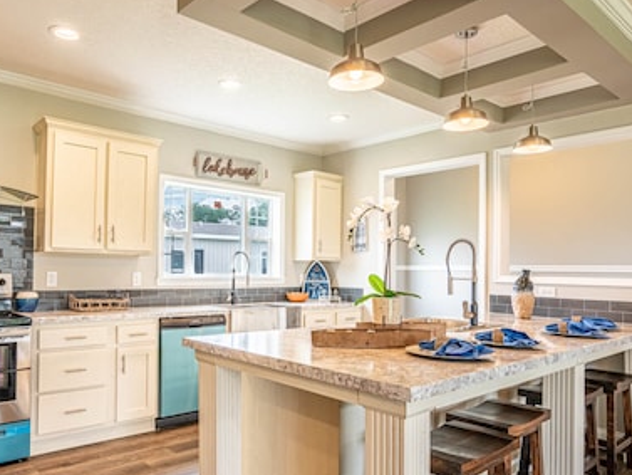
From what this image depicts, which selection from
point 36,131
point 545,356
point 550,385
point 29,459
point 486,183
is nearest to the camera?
point 545,356

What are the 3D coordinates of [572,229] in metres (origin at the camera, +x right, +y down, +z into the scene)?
(2.43, -0.07, 5.13)

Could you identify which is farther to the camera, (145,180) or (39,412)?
(145,180)

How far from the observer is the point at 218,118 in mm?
4726

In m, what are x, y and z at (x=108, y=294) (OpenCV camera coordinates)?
(-1.73, 0.47, 4.09)

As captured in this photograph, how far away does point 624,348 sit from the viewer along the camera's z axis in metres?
2.90

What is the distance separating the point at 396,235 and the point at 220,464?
1296mm

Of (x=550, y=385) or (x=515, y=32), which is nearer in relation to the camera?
(x=550, y=385)

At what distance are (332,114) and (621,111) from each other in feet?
7.14

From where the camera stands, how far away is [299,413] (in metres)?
2.14

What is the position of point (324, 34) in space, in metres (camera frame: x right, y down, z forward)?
(0.03, -1.11, 2.86)

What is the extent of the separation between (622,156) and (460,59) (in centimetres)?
230

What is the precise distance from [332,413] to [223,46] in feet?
7.63

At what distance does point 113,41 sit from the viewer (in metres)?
3.11

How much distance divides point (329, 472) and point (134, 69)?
294 centimetres

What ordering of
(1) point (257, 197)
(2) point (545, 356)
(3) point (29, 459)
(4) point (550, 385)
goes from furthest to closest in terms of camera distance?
(1) point (257, 197) → (3) point (29, 459) → (4) point (550, 385) → (2) point (545, 356)

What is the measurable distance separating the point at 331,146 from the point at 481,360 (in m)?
4.29

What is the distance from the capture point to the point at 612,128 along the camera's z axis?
155 inches

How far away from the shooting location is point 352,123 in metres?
4.95

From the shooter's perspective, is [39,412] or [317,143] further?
[317,143]

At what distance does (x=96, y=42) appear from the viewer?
10.3ft

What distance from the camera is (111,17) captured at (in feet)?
9.29

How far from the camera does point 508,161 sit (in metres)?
4.56
